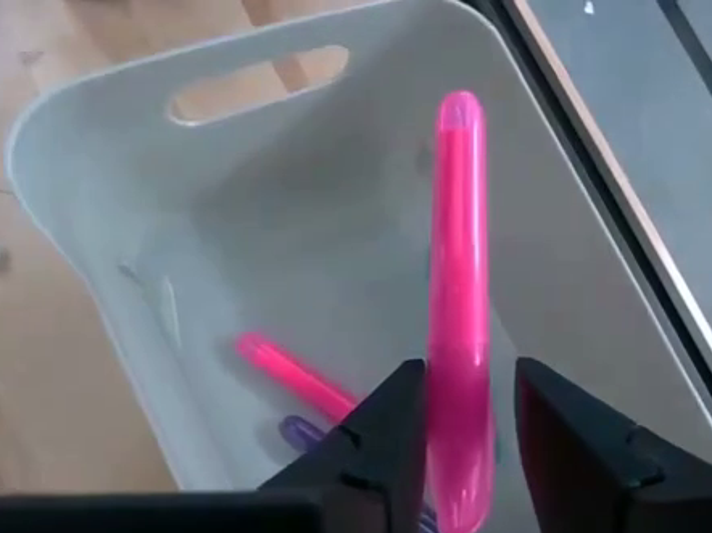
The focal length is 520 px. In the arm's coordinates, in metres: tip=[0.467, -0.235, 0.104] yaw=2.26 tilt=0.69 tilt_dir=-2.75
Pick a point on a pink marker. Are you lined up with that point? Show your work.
Pink marker: at (458, 306)
Spot straight below the gripper: (476, 378)
Gap right in the image ≈ -0.006 m
Gap up in the image ≈ 0.014 m
Image right, in the arm's axes = (cos(yaw), sin(yaw)) = (cos(2.26), sin(2.26)) = (-0.636, 0.772)
Image up, in the arm's axes = (-sin(yaw), cos(yaw)) = (-0.772, -0.636)
Move = gap right · image right + gap up · image up = -0.006 · (-0.636, 0.772) + 0.014 · (-0.772, -0.636) = (-0.007, -0.014) m
New position = tip + move = (0.467, -0.235) + (-0.007, -0.014) = (0.460, -0.249) m
Distance to move = √((-0.007)² + (-0.014)²) = 0.016 m
Lined up (within 0.02 m)? 0.016 < 0.02, so yes
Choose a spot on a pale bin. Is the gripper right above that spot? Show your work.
Pale bin: at (223, 210)
Spot straight below the gripper: (476, 378)
Gap right in the image ≈ -0.070 m
Gap up in the image ≈ 0.073 m
Image right, in the arm's axes = (cos(yaw), sin(yaw)) = (cos(2.26), sin(2.26)) = (-0.636, 0.772)
Image up, in the arm's axes = (-sin(yaw), cos(yaw)) = (-0.772, -0.636)
Move = gap right · image right + gap up · image up = -0.070 · (-0.636, 0.772) + 0.073 · (-0.772, -0.636) = (-0.012, -0.100) m
New position = tip + move = (0.467, -0.235) + (-0.012, -0.100) = (0.455, -0.335) m
Distance to move = √((-0.012)² + (-0.100)²) = 0.101 m
Lined up (within 0.02 m)? 0.101 ≥ 0.02, so no
